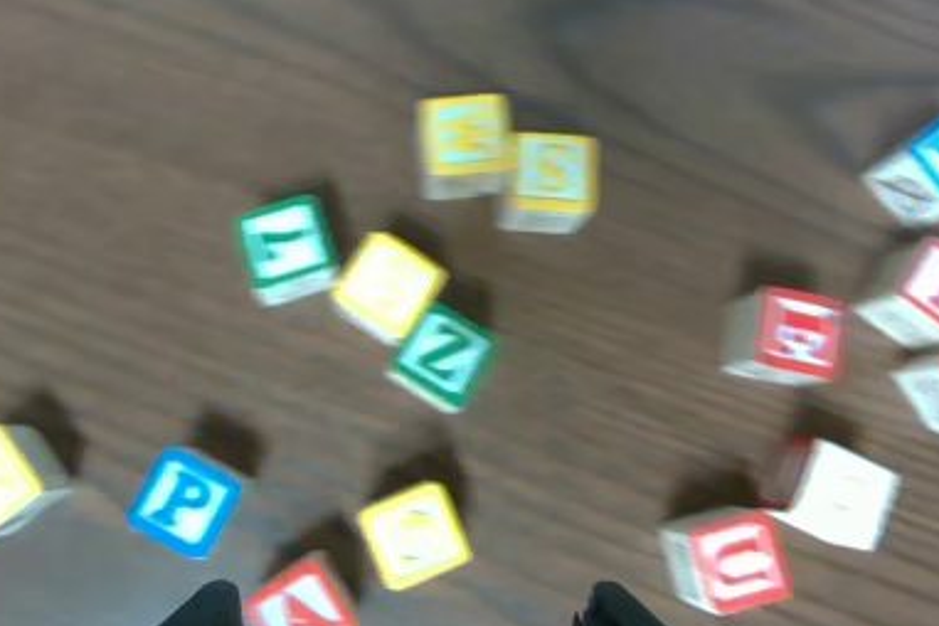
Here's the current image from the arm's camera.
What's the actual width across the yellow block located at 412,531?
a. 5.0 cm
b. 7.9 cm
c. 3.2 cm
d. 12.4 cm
c
